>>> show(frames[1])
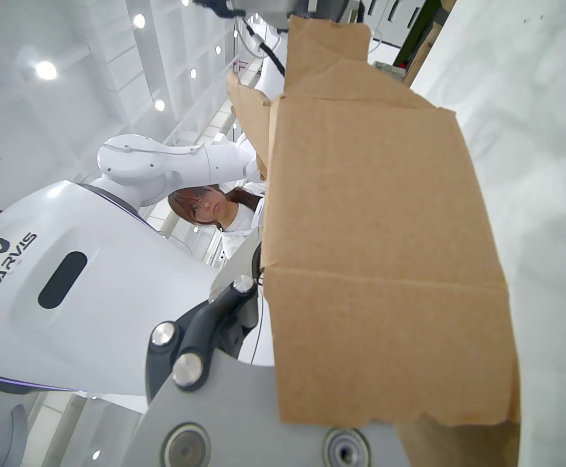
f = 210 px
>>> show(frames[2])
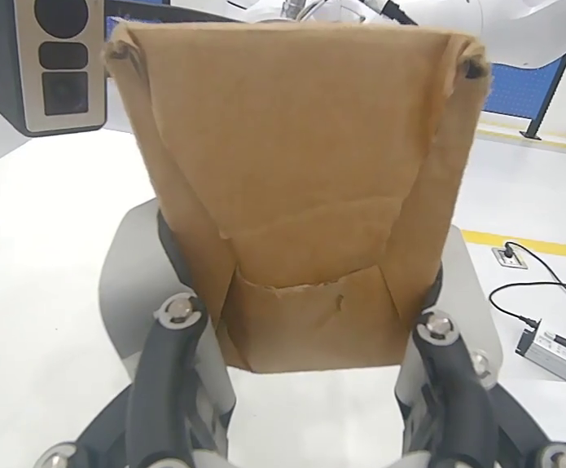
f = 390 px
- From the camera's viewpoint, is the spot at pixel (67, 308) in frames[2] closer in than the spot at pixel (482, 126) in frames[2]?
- Yep
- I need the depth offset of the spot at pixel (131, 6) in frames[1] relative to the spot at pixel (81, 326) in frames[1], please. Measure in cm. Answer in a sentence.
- The spot at pixel (131, 6) in frames[1] is farther by 298.4 cm.
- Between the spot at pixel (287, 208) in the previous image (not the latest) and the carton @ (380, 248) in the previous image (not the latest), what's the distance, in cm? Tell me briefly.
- ~3.0 cm
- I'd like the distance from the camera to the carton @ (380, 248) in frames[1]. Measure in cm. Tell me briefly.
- Maybe 6.1 cm.
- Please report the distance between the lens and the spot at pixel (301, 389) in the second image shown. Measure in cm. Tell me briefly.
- Approximately 31.0 cm.
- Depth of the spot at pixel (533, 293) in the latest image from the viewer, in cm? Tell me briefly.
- 139.2 cm.
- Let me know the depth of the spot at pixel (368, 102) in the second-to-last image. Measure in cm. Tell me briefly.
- Looks like 8.5 cm.
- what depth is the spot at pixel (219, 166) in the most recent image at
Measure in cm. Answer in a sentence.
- It's about 8.6 cm away.
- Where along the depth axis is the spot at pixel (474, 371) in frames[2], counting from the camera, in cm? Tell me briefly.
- 7.8 cm, roughly.
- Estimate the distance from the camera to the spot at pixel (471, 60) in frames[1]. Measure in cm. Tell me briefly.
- Roughly 24.9 cm from the viewpoint.
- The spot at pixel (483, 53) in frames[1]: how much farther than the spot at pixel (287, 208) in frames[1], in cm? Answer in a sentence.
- The spot at pixel (483, 53) in frames[1] sits 16.3 cm further back.
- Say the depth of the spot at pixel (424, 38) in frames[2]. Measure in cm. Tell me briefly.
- Roughly 7.3 cm.
